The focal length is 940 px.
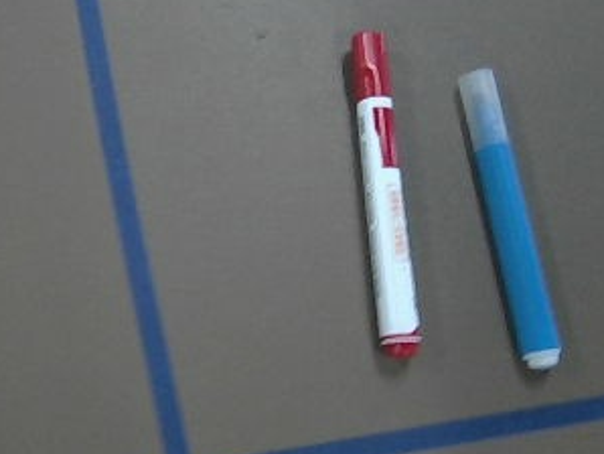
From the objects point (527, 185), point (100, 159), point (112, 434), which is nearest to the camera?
point (112, 434)

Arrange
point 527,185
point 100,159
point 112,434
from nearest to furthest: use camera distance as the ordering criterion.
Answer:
1. point 112,434
2. point 100,159
3. point 527,185

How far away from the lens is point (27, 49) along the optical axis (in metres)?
0.410

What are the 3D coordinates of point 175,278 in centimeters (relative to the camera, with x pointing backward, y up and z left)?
(-40.0, -2.2, 5.4)

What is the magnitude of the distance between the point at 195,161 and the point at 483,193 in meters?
0.130

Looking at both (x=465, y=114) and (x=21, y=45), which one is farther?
(x=465, y=114)

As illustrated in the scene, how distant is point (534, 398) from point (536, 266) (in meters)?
0.057

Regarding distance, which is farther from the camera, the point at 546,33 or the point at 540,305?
the point at 546,33

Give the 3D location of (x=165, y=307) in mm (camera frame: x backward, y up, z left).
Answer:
(-396, -34, 58)

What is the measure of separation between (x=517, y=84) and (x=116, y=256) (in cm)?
20.4

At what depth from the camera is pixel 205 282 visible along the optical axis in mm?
403

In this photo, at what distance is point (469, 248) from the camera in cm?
43.3

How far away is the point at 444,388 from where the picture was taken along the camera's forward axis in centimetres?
41.5

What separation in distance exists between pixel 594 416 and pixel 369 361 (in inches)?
3.99

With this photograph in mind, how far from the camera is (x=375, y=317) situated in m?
0.415

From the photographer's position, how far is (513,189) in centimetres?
43.3

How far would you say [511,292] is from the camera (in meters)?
0.425

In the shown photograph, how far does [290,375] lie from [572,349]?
0.126 meters

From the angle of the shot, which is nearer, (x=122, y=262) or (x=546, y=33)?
(x=122, y=262)

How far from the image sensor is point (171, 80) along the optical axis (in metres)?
0.422

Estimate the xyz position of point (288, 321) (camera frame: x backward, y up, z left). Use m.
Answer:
(-0.407, -0.041, 0.006)

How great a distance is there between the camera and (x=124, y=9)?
0.425 meters
